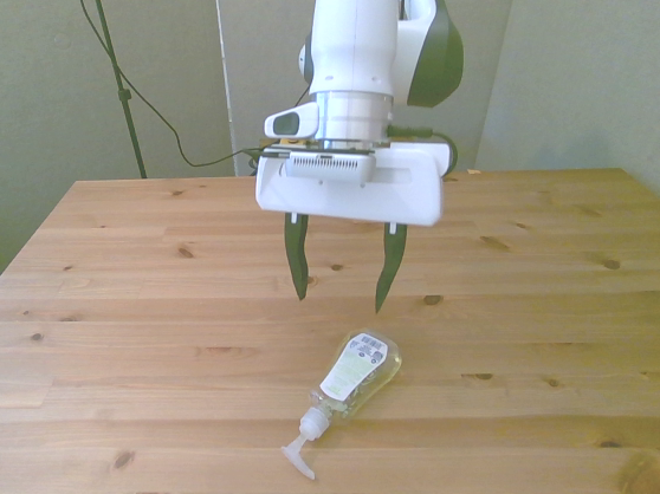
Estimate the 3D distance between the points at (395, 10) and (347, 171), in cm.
16.3
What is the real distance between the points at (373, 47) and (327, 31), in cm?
4.7
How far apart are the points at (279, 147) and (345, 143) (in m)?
0.078
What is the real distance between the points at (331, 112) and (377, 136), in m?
0.051
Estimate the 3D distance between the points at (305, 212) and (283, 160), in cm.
6.1
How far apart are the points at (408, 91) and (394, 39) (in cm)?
8.8
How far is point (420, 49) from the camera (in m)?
0.507
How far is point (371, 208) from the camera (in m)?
0.468
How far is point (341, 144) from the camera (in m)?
0.459
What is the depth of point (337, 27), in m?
0.437
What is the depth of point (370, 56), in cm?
43.9
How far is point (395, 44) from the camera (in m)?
0.457
